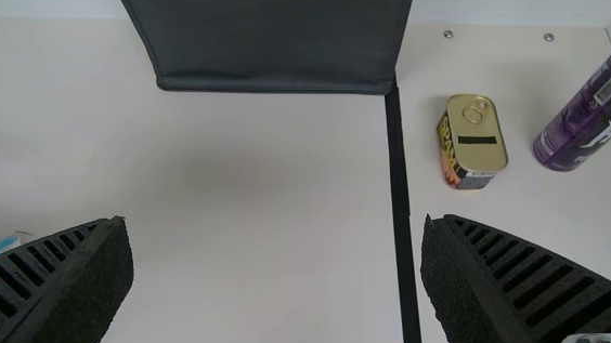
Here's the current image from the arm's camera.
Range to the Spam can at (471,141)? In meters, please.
about 0.464m

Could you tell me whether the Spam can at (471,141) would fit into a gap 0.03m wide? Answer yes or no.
no

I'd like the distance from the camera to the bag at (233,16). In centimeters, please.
about 44.7cm

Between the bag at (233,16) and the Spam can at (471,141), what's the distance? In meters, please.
about 0.289m

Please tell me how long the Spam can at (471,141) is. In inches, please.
about 4.3in

